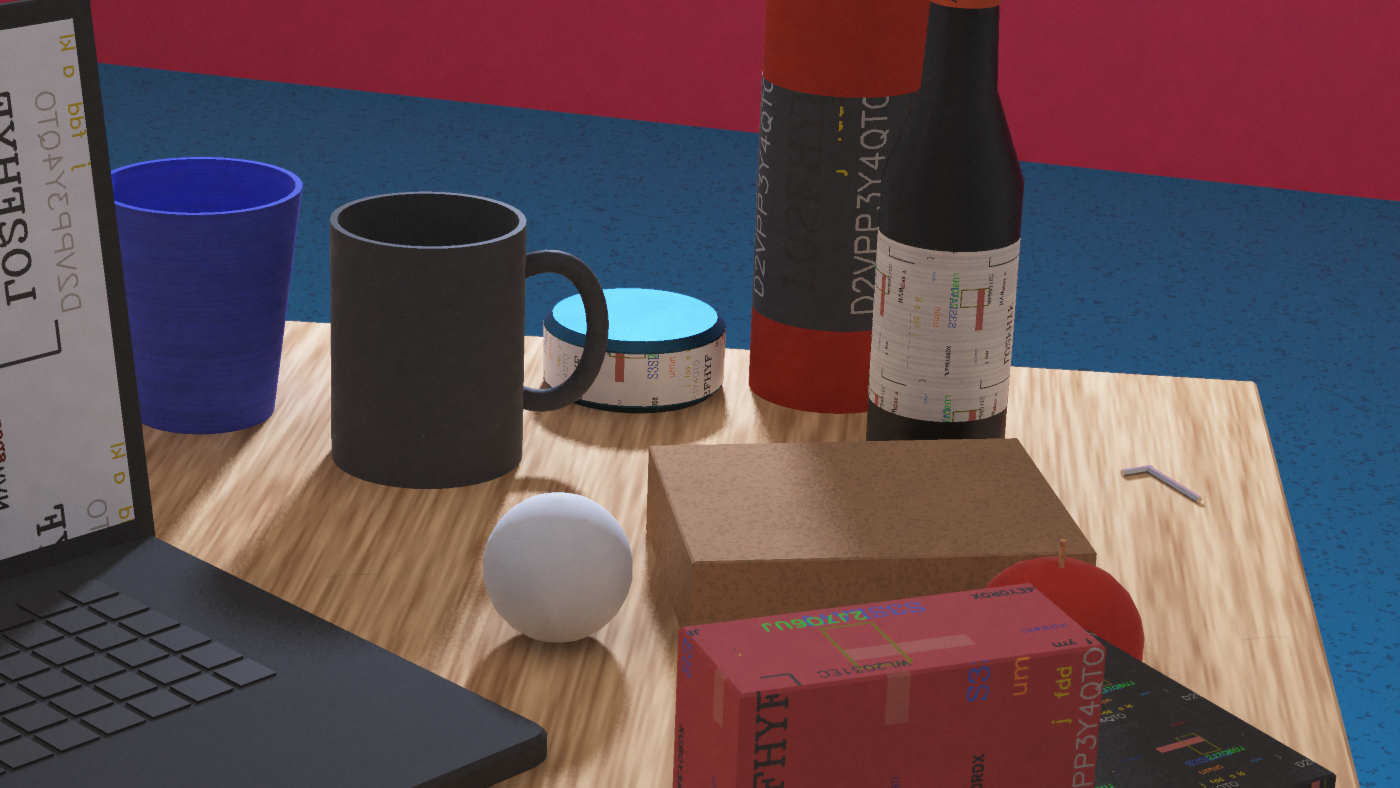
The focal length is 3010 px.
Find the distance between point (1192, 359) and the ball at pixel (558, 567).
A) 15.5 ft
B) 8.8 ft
B)
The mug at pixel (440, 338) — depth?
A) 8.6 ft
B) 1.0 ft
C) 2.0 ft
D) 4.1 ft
D)
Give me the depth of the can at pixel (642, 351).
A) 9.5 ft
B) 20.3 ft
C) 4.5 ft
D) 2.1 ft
C)
